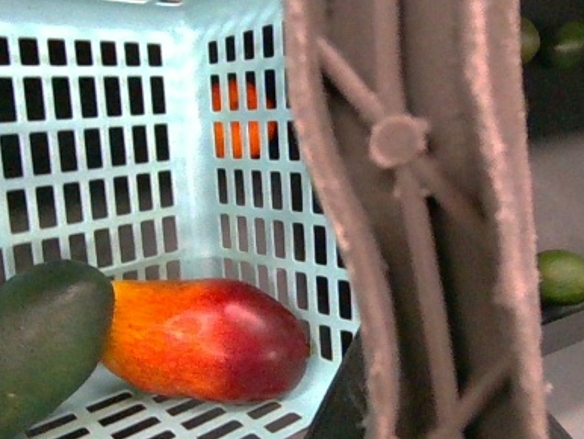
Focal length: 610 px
Q1. Can the camera see the mango right now? Yes or no?
A1. Yes

Q2. How far does the camera sit from the avocado at column 23, row 351? If something is missing from the image, reply 'missing'.
A2. About 26.8 cm

